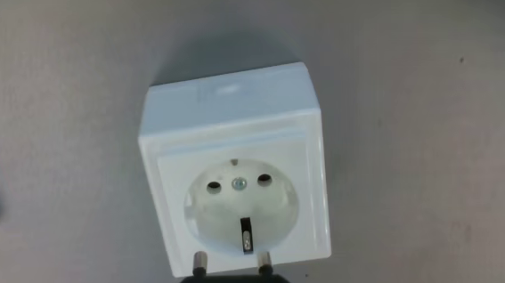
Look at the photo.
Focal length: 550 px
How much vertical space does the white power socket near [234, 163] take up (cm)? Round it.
5
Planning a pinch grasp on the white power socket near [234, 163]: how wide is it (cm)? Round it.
6
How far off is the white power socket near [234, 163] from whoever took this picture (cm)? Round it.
18
